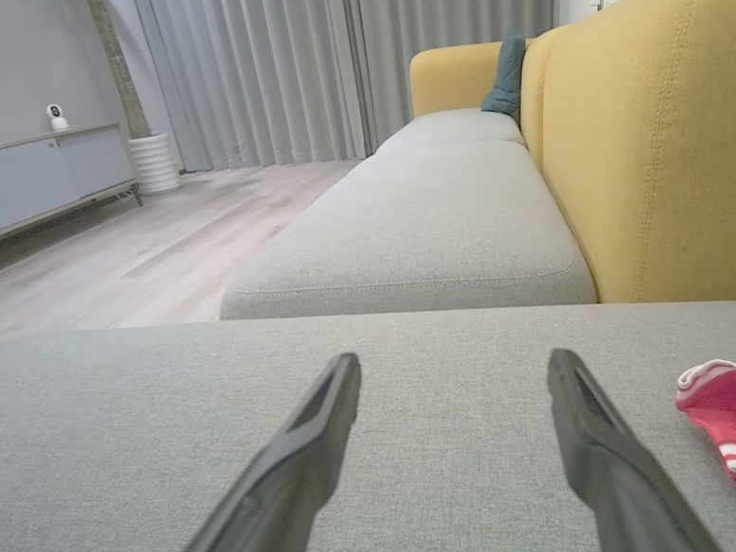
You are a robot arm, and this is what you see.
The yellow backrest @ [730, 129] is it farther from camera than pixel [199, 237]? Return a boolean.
false
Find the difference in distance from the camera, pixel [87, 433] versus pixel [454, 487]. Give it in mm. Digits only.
123
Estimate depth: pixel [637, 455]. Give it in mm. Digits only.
70
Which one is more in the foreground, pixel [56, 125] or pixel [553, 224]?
pixel [553, 224]
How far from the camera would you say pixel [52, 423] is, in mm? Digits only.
396
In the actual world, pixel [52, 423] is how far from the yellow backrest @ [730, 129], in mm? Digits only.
672
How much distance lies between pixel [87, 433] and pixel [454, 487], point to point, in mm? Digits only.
284
